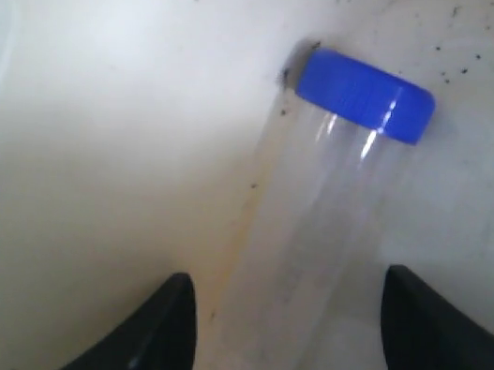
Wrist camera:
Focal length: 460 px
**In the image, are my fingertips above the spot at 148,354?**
Yes.

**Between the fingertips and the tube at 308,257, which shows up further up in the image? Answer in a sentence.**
In the image, the tube at 308,257 appears further up.

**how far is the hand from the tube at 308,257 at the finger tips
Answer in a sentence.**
From the fingertips, the distance to the tube at 308,257 comes to 0.7 in.

